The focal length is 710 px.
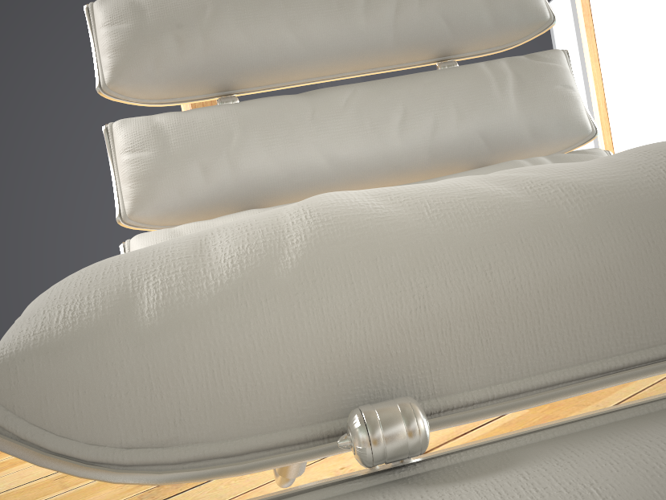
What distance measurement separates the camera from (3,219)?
1688mm

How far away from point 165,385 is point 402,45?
0.69 m

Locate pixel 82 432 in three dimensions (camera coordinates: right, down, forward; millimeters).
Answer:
(-84, 61, 241)

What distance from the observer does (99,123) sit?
71.7 inches

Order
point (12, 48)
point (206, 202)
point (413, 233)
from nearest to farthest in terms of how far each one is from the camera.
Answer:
point (413, 233)
point (206, 202)
point (12, 48)

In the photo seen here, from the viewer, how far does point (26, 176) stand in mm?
1720

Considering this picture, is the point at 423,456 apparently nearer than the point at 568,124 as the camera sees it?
Yes

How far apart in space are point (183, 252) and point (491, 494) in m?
0.14

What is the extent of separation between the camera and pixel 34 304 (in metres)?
0.27

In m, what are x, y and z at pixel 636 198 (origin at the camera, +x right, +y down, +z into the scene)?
(0.12, -0.02, 0.29)

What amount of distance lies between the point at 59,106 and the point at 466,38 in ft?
4.05

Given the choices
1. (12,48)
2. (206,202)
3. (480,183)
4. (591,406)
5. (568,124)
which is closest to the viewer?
(480,183)

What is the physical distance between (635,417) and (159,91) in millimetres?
694

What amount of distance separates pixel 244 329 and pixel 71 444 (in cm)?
7

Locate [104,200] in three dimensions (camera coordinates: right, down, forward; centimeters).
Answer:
(-58, -13, 182)

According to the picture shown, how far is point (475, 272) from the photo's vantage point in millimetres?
268

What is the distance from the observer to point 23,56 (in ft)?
5.66

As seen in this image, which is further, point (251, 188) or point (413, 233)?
point (251, 188)

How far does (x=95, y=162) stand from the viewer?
1.81m

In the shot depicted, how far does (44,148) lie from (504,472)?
1.73 metres

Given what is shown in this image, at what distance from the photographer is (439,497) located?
0.72 feet

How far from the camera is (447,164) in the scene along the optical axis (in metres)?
0.82

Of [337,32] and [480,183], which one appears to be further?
[337,32]
